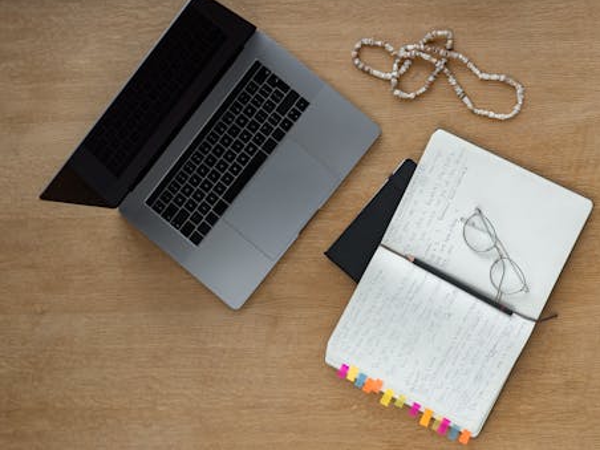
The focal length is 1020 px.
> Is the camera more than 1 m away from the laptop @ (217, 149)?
Yep.
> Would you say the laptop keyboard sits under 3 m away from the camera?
Yep.
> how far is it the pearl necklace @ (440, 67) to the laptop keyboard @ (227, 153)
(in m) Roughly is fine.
0.3
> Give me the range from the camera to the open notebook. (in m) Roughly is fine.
1.5
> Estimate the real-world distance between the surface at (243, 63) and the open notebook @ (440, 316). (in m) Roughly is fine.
0.5
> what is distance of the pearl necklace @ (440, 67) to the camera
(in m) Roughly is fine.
1.5
